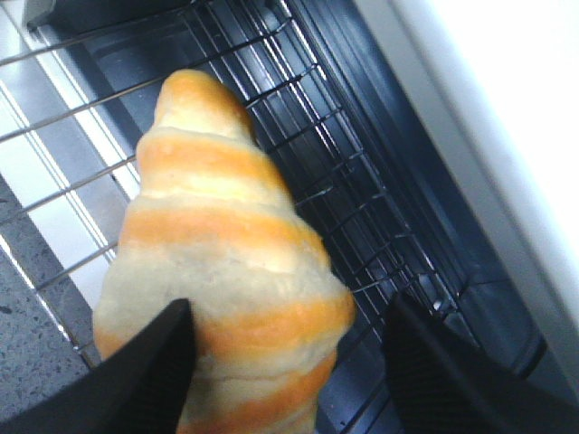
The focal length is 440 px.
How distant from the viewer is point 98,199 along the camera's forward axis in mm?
188

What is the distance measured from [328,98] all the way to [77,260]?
18.1 cm

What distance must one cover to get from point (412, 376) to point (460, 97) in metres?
0.063

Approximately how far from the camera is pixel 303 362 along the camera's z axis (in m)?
0.117

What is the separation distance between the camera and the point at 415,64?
98 mm

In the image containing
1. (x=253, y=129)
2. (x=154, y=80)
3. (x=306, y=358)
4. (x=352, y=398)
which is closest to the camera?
(x=306, y=358)

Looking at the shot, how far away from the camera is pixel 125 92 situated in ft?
0.695

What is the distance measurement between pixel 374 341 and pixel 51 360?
179mm

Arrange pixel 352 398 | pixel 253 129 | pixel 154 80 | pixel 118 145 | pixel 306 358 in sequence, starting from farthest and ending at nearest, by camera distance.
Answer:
1. pixel 352 398
2. pixel 154 80
3. pixel 118 145
4. pixel 253 129
5. pixel 306 358

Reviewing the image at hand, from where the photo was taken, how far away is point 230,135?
0.144m

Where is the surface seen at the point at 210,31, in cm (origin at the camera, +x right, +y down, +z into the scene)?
(-4.6, -10.5, 26.8)

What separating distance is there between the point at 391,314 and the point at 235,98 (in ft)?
0.304

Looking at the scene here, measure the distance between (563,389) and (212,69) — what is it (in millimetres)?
236

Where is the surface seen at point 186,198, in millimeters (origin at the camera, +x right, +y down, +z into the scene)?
(-29, -2, 127)

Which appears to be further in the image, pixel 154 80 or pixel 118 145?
pixel 154 80

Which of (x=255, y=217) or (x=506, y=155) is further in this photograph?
(x=255, y=217)

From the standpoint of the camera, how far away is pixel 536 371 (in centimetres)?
21.4

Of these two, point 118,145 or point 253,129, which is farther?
point 118,145

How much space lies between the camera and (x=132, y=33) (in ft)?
0.782

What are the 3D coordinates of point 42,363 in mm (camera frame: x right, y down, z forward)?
(-108, 70, 199)

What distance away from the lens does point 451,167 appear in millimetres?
107

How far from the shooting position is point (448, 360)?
8.3 cm

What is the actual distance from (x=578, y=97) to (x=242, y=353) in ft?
0.318
